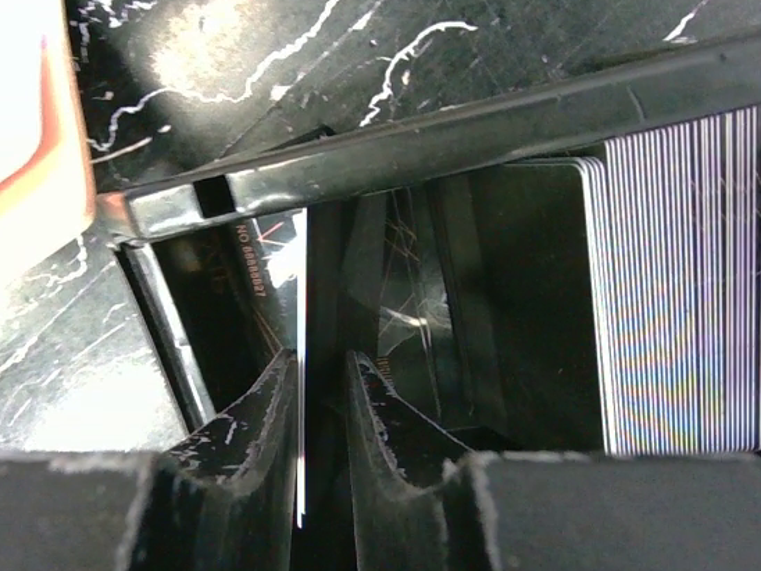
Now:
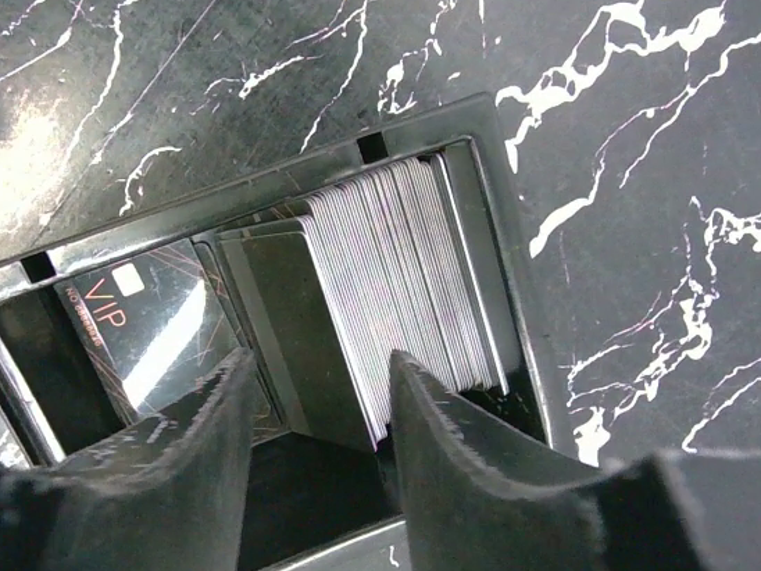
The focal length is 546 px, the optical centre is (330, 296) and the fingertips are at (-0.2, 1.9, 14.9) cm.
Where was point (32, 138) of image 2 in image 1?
out of view
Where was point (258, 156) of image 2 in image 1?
[581, 57]
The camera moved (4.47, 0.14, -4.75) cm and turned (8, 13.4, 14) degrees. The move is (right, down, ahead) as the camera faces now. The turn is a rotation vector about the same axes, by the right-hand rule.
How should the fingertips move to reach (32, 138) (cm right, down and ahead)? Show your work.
Same point in image 1: out of view, so can't triangulate
Estimated depth: about 19.9 cm
Right of the camera = (x - centre x) * depth / focal length = (32 - 330) * 19.9 / 546 = -10.9 cm
Down from the camera = (y - centre y) * depth / focal length = (138 - 296) * 19.9 / 546 = -5.8 cm
From the fingertips = (right, down, depth) - fingertips = (-10.9, -5.8, 19.9) - (-0.2, 1.9, 14.9) = (-10.7, -7.7, 5.0) cm
Would closing now pinch that exact spot? no
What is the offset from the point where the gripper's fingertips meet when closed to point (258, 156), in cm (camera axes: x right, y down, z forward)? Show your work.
Same point in image 1: (581, 57)
Lens distortion: small
Without the rotation = (581, 57) rotated by (-8, -13.4, -14) degrees = (384, 122)
Disparity in x = 384 - 258 = 126 px
Pixels from centre = 384 - 330 = 54 px
Depth = (focal length * move right - pixels from centre * move ahead) / disparity = (546 * 4.47 - 54 * (-4.75)) / 126 = (2440.62 - (-256.5)) / 126 = 2697.12 / 126 = 21.4 cm
Right of the camera = (x - centre x) * depth / focal length = (258 - 330) * 21.4 / 546 = -2.8 cm
Down from the camera = (y - centre y) * depth / focal length = (156 - 296) * 21.4 / 546 = -5.5 cm
From the fingertips = (right, down, depth) - fingertips = (-2.8, -5.5, 21.4) - (-0.2, 1.9, 14.9) = (-2.6, -7.4, 6.5) cm
Would closing now pinch that exact spot? no
